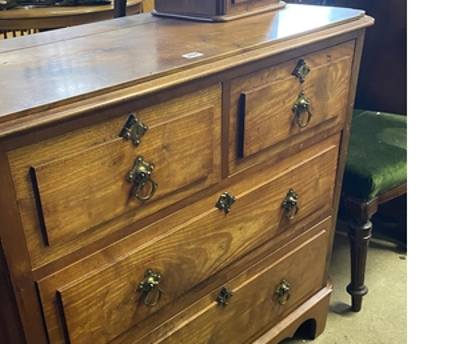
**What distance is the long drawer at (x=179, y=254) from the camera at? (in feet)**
5.2

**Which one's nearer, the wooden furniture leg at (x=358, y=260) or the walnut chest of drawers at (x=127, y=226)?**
walnut chest of drawers

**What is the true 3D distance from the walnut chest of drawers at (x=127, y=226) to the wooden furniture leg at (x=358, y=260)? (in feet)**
3.1

